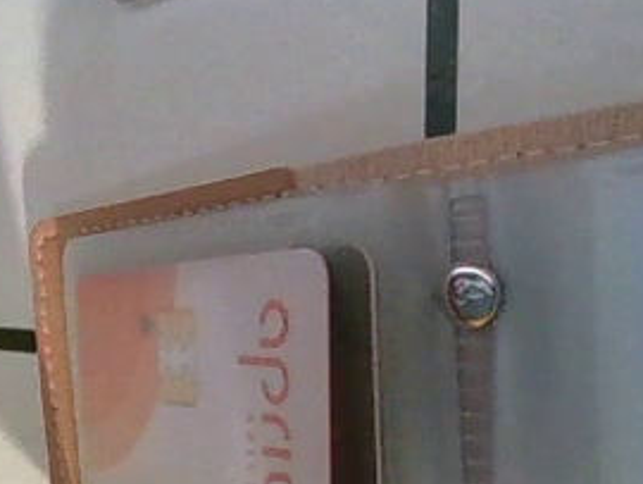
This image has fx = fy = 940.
Given point 456,265 and the card holder at 186,199, the farther one from the lens is the card holder at 186,199.
Looking through the camera, point 279,196 is about 12.1 cm away.
The camera is separated from point 472,48 by 10.9 cm.
Between point 41,237 and point 346,327, the one that comes first in depth is point 346,327.
Point 446,170 lies at roughly 10.8 cm from the camera.
